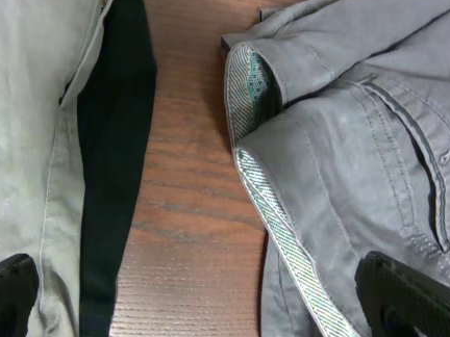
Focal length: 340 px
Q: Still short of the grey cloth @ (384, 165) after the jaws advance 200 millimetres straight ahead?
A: no
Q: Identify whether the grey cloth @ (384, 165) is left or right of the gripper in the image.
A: right
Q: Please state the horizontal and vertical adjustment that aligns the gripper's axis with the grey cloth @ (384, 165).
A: right 117 millimetres and down 29 millimetres
